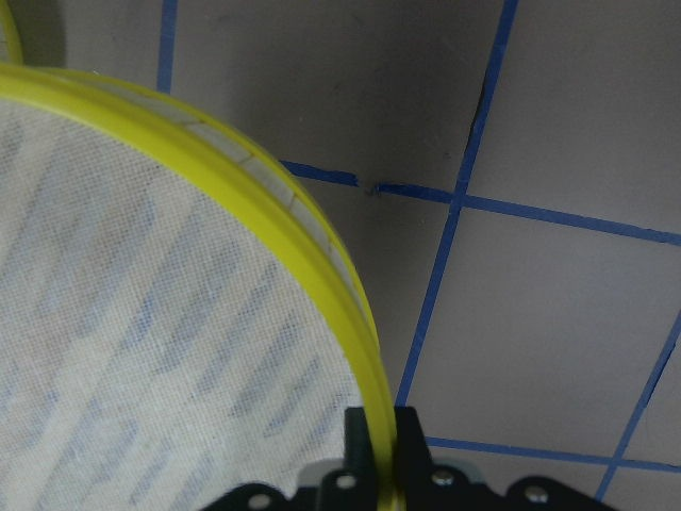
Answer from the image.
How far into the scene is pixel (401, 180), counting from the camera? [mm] 392 mm
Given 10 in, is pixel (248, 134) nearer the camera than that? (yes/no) no
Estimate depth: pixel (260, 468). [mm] 175 mm
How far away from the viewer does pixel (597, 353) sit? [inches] 18.1 in
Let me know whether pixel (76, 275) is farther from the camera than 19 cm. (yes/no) no
